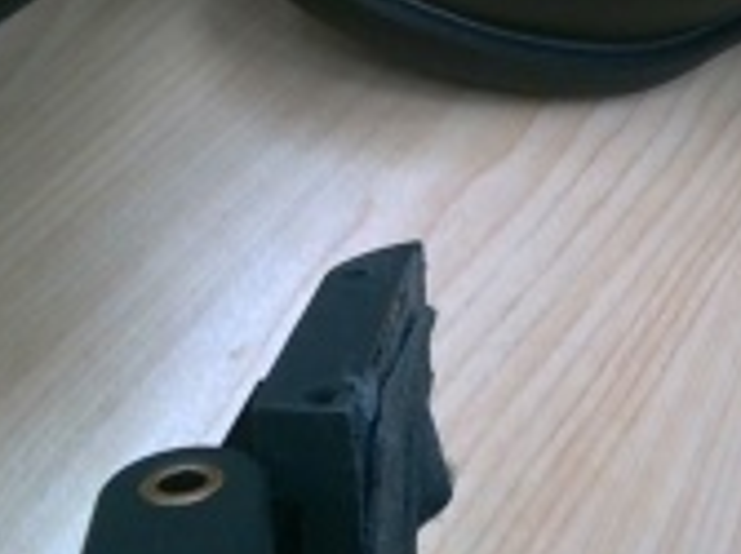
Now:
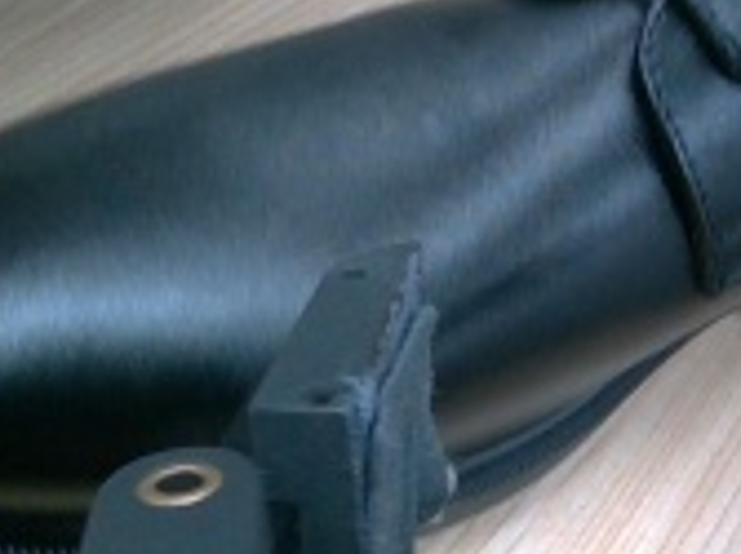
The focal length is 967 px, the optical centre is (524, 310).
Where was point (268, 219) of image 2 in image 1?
hidden
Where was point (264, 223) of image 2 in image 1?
hidden
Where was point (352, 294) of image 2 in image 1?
on the gripper
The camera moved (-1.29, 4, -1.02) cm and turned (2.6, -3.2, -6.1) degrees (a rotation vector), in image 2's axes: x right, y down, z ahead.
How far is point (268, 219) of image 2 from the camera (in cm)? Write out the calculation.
Match in image 1: hidden, so can't triangulate
Estimated depth ≈ 13.9 cm
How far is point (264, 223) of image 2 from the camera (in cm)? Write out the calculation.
Match in image 1: hidden, so can't triangulate
Estimated depth ≈ 13.8 cm
